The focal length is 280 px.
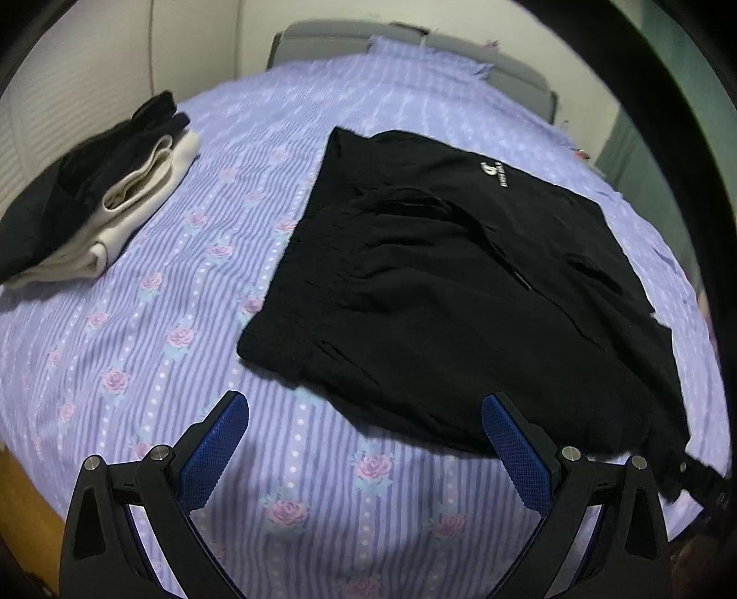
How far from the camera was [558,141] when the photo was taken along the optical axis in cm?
97.1

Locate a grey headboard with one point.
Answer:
[417, 38]

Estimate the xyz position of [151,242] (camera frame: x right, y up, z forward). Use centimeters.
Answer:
(-20.4, 7.0, 20.8)

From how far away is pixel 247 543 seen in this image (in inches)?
4.34

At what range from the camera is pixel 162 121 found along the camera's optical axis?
0.676 feet

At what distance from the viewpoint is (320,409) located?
16.2 cm

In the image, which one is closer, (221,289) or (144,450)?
(144,450)

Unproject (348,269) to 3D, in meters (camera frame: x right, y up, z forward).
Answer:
(-0.011, 0.033, 0.199)

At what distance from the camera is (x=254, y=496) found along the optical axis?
0.128 m

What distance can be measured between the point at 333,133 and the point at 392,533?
42.1 centimetres

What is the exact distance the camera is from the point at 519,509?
136mm

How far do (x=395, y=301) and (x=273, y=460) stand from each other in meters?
0.126

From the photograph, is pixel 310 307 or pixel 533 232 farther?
pixel 533 232

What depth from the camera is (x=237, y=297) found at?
0.631ft

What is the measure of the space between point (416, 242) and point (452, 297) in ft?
0.202

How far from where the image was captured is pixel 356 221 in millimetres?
225

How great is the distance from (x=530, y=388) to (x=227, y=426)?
0.567 feet

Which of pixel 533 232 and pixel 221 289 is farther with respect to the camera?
pixel 533 232
